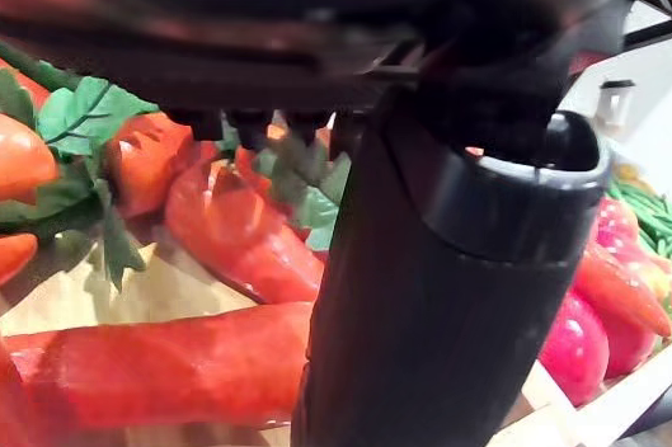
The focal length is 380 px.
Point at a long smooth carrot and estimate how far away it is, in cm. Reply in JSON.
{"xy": [172, 371], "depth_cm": 10.6}
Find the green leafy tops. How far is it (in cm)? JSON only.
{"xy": [88, 117], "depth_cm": 15.8}
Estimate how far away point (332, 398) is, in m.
0.063
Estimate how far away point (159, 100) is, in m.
0.067
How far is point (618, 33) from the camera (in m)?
0.048
